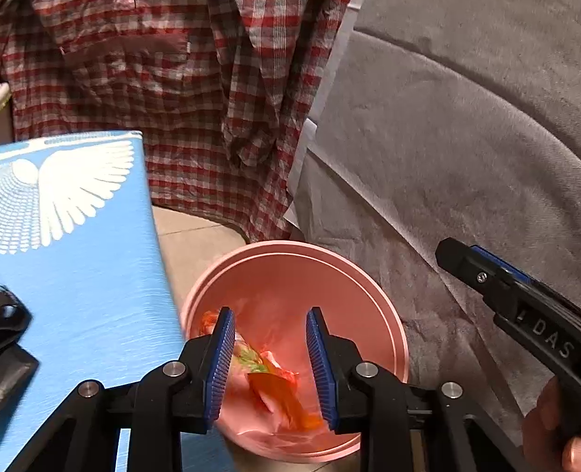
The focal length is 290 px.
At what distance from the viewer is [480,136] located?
210mm

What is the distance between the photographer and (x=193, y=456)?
13.2cm

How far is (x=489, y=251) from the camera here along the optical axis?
0.729ft

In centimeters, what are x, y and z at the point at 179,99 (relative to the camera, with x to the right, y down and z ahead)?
(-21.0, -26.6, 48.0)

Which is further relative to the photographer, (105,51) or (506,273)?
(105,51)

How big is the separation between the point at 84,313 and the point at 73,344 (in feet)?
0.089

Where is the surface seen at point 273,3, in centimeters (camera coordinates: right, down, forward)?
(-1.7, -31.7, 29.7)

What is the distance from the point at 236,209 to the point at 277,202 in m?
0.164

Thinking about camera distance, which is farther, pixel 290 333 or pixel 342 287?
pixel 290 333

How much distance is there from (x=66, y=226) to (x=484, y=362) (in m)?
0.443

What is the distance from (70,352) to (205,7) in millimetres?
523

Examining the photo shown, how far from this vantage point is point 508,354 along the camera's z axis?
0.662 ft

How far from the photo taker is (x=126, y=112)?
1.708 feet

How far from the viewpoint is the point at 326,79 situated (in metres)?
0.361

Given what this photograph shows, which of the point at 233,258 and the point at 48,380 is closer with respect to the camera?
the point at 48,380

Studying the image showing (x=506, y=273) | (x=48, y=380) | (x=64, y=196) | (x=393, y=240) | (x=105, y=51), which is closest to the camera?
(x=506, y=273)

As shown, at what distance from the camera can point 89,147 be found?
29.4 centimetres

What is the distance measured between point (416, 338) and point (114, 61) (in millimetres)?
696

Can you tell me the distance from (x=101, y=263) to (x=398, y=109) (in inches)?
13.09

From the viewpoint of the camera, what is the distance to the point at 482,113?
0.662 ft

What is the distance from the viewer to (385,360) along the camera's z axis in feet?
1.010

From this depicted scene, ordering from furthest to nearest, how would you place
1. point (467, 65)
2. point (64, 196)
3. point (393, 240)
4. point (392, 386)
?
1. point (393, 240)
2. point (64, 196)
3. point (467, 65)
4. point (392, 386)

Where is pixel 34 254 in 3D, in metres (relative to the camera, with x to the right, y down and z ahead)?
(-0.237, 0.016, 0.189)
